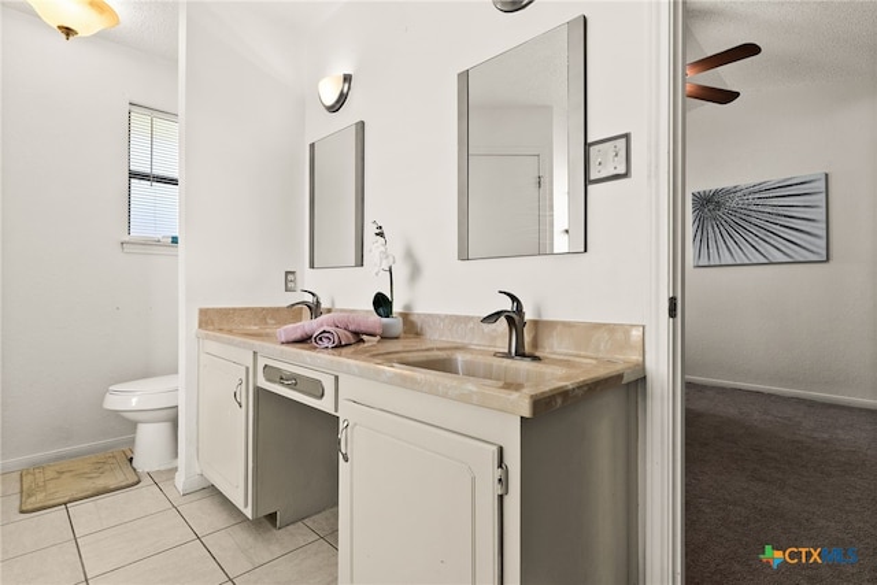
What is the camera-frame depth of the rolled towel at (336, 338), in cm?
148.3
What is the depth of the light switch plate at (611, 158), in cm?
122.7
